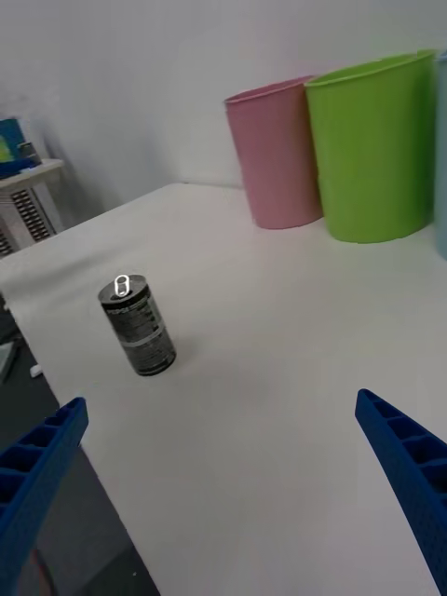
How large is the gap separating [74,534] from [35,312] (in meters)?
0.841

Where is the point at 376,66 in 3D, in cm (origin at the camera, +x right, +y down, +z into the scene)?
(23.1, -34.5, 53.2)

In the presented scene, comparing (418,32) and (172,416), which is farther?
(418,32)

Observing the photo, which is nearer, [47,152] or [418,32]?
[418,32]

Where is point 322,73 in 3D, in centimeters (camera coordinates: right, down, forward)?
(17.6, -39.0, 62.0)

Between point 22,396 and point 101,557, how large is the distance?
91.6 centimetres

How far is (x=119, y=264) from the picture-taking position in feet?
2.324

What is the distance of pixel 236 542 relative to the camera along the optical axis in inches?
9.48

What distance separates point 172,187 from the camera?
3.780ft

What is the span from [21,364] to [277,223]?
1746 millimetres

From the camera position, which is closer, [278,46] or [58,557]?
[278,46]

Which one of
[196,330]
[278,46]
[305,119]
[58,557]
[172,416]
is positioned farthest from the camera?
[58,557]

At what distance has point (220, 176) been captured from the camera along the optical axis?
3.242 ft

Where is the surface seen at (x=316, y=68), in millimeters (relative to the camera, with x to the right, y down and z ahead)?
(166, -402, 625)

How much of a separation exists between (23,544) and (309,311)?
38.3cm

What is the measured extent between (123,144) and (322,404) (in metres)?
1.287

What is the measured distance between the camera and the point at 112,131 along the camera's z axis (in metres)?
1.344

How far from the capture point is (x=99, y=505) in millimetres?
1156

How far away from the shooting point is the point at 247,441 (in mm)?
305

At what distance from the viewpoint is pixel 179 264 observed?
64.1cm

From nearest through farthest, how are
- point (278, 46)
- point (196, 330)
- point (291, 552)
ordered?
point (291, 552) < point (196, 330) < point (278, 46)

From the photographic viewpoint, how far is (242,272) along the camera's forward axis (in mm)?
563

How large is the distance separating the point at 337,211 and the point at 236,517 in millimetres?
444
